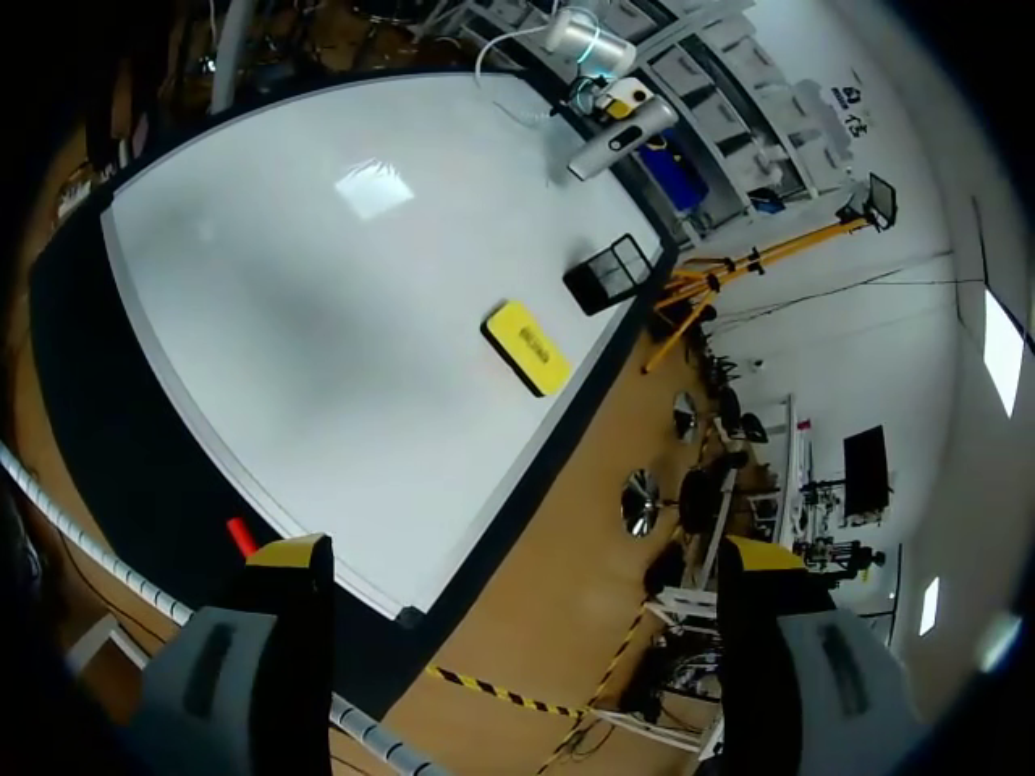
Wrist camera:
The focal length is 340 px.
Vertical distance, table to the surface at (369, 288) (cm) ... 0.0
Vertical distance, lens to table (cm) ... 30.0
